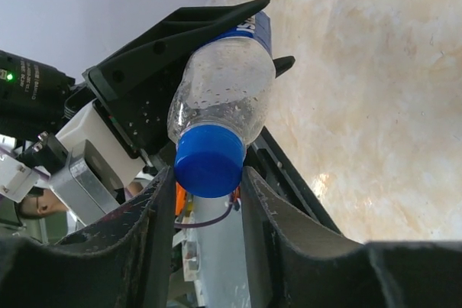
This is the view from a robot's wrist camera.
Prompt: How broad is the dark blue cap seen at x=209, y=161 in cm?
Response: 2.8 cm

